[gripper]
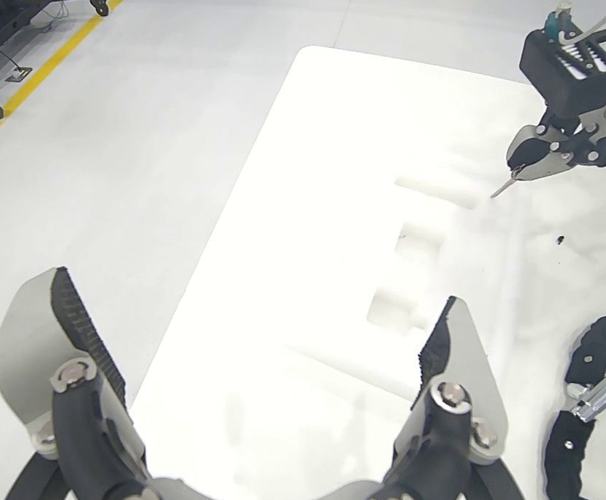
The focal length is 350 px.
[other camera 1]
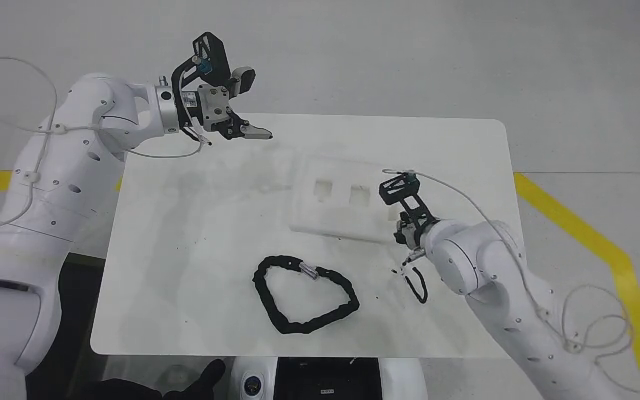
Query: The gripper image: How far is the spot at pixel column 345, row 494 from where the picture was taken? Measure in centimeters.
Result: 6.0
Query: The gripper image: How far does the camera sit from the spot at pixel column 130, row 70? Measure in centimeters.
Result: 175.2
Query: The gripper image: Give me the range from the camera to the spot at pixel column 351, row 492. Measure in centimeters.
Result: 6.0
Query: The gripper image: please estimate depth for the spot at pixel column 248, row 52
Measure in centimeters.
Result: 182.5
